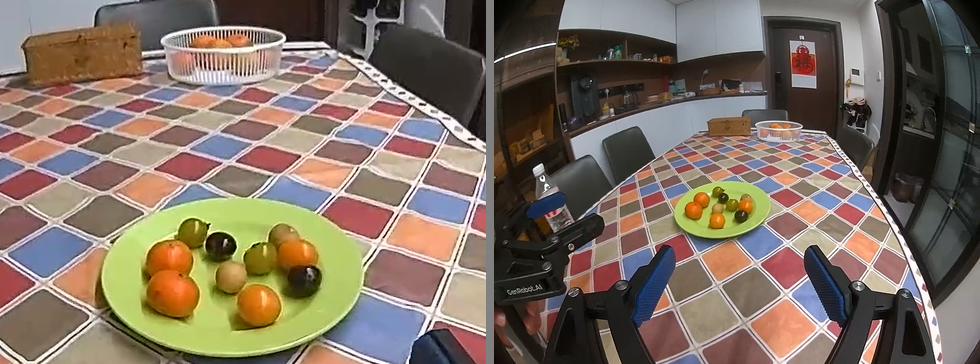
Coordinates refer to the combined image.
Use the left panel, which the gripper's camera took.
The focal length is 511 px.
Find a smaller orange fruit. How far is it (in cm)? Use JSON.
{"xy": [297, 253], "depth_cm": 42.3}
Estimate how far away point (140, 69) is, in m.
1.079
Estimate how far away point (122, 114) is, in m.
0.855
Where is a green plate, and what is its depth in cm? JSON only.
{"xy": [291, 330], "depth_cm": 35.6}
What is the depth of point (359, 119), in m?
0.786
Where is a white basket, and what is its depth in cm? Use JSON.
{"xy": [223, 57], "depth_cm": 95.0}
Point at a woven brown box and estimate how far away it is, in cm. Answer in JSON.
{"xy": [82, 53], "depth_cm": 104.2}
